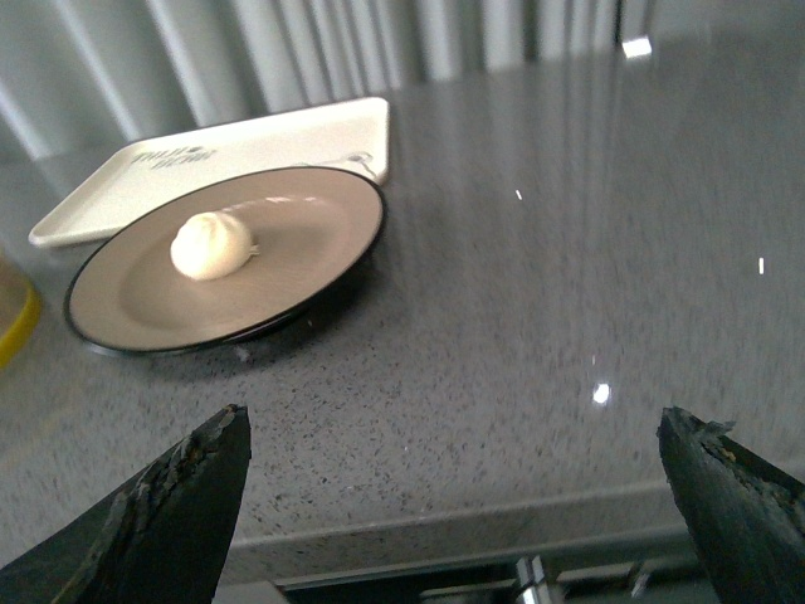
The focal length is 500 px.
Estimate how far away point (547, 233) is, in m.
0.374
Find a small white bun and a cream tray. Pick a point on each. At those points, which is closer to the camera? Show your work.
Small white bun: pixel (211, 246), depth ≈ 34.7 cm
Cream tray: pixel (253, 150), depth ≈ 62.2 cm
Depths: 34.7 < 62.2
Answer: small white bun
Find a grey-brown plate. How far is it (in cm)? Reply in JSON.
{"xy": [303, 240], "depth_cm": 38.3}
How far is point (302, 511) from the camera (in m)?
0.234
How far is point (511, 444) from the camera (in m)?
0.241
